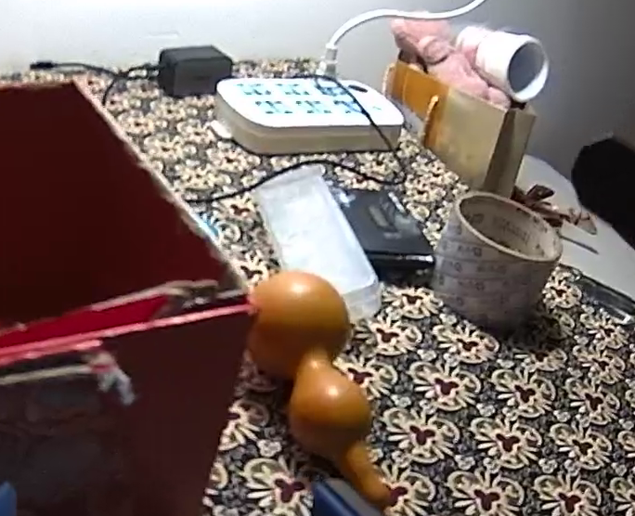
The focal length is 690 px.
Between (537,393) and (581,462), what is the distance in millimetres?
57

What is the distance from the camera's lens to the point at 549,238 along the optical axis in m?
0.486

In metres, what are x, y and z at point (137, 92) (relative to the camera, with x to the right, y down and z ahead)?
(-0.172, -0.167, 0.657)

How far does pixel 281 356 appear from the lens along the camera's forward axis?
346 mm

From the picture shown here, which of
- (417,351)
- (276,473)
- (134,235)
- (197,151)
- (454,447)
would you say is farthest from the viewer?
(197,151)

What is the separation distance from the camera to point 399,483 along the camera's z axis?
33.6 cm

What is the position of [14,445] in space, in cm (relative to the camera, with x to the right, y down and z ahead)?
(-8.9, 5.5, 18.5)

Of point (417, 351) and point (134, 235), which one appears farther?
point (417, 351)

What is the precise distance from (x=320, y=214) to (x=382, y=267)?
0.067 m

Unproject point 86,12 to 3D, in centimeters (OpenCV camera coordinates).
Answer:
(-22.8, -26.0, 65.9)

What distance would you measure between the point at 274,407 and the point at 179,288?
0.540ft

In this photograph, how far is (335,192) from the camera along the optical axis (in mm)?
527

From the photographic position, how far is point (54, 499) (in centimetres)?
20.9

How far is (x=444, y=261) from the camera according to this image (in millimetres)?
475

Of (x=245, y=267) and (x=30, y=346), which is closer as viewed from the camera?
(x=30, y=346)

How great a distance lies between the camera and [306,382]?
0.331 meters

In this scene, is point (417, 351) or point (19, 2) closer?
point (417, 351)

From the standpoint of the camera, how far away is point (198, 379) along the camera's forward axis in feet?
0.709

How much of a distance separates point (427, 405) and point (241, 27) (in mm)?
535

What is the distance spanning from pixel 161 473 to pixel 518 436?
233 millimetres

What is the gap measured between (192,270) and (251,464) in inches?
4.95

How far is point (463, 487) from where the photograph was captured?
34.4 cm

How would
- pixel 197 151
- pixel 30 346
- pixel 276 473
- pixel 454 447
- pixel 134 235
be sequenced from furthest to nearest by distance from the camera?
pixel 197 151
pixel 454 447
pixel 276 473
pixel 134 235
pixel 30 346
